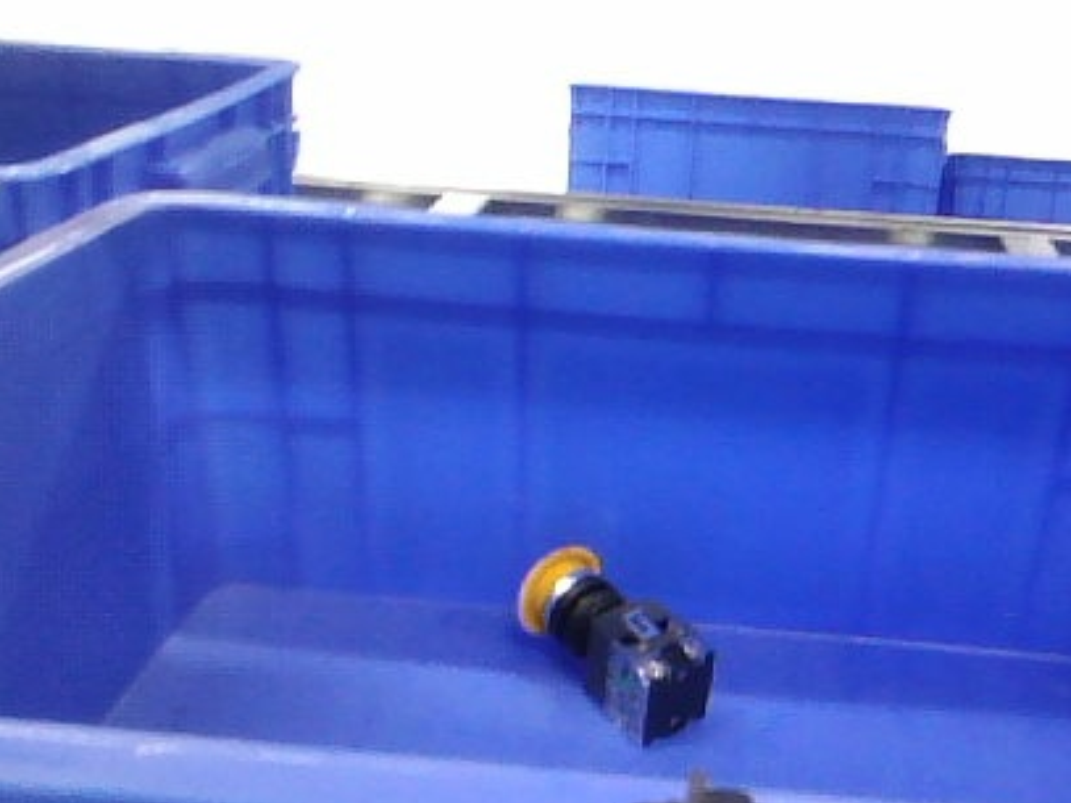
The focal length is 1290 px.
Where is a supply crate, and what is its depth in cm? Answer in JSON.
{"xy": [714, 148], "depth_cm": 147.6}
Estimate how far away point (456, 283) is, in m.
0.471
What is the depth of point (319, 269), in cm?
47.3
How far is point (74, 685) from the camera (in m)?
0.434
